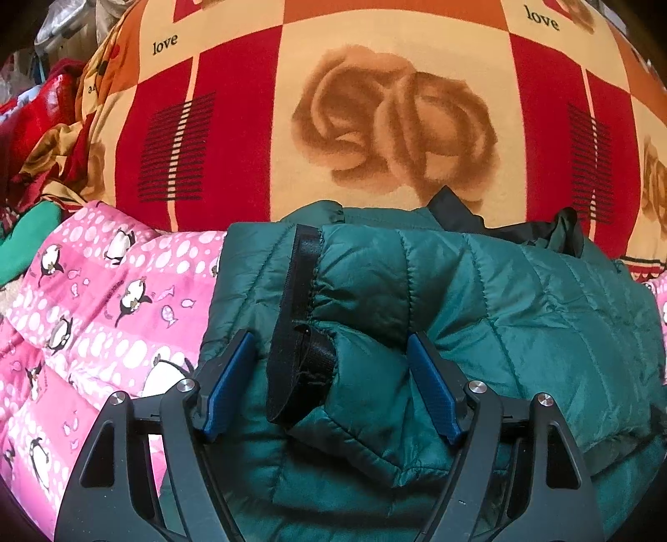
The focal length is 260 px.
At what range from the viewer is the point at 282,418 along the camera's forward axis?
80 millimetres

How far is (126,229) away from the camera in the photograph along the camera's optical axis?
0.830 feet

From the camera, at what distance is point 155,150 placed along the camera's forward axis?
25.2 centimetres

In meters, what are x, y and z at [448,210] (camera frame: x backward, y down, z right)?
(-0.197, -0.053, 0.100)

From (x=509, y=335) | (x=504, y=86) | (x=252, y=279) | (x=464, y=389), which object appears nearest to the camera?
(x=464, y=389)

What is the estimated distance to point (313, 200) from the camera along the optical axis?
0.768ft

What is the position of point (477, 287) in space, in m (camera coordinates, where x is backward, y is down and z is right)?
(-0.113, 0.007, 0.074)

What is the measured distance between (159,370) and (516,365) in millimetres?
206

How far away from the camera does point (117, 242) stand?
238mm

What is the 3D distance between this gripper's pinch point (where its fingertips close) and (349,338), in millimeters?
38

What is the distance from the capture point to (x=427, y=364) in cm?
8.8

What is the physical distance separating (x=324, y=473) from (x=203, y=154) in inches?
12.00

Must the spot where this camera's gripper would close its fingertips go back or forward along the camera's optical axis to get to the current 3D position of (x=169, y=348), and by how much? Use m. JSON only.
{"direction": "forward", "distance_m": 0.020}

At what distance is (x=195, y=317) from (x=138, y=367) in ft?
0.20

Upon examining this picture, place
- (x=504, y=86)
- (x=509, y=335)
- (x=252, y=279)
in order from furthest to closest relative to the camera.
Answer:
(x=504, y=86) > (x=252, y=279) > (x=509, y=335)

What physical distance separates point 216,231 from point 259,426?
0.21 m

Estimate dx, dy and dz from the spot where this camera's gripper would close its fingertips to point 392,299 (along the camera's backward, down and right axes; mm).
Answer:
(21, -23, 28)

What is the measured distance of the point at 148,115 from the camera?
0.25 metres

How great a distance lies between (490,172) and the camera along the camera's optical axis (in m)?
0.20

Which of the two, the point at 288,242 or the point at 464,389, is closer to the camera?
the point at 464,389

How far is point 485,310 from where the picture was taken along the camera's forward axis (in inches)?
4.24

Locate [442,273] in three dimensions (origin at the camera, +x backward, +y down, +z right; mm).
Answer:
(-116, 0, 54)

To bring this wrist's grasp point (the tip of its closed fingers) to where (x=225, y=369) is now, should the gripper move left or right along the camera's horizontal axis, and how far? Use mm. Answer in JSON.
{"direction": "left", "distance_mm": 38}

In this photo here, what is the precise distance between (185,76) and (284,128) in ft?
0.63

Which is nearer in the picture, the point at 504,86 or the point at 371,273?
the point at 371,273

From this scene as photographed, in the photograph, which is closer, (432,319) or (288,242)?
(432,319)

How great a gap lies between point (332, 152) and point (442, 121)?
0.11 m
